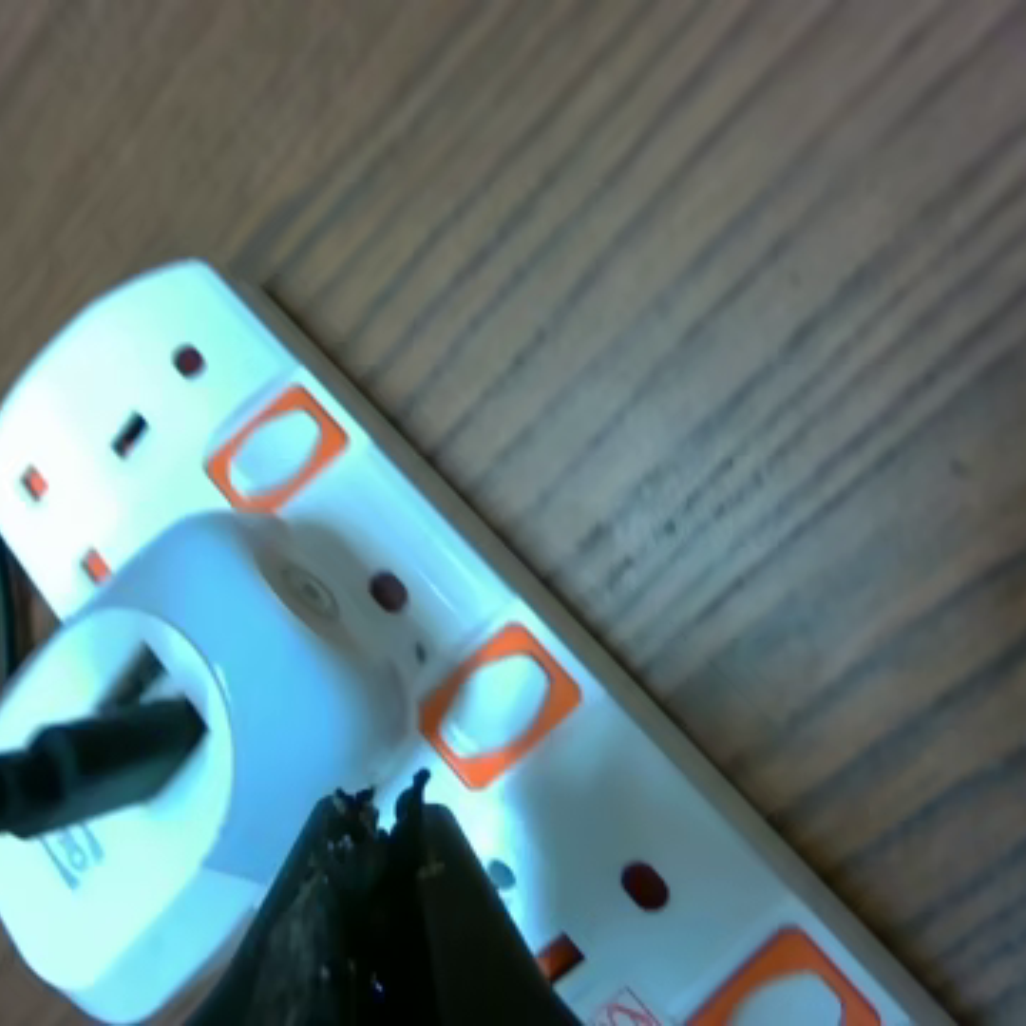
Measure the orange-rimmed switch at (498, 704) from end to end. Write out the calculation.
Physical size ≈ 2.2 cm
Opposite edges: (442, 756), (551, 655)
Size in pixels = sqrt((551 - 442)^2 + (756 - 655)^2) = 149 px
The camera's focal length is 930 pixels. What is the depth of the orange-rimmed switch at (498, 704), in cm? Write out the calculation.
Depth = focal length * physical size / size in pixels = 930 * 2.2 / 149 = 13.7 cm
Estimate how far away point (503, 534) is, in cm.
16.0
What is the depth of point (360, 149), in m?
0.175
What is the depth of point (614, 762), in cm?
12.9
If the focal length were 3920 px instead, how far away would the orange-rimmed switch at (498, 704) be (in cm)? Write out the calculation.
Depth = focal length * physical size / size in pixels = 3920 * 2.2 / 149 = 57.9 cm
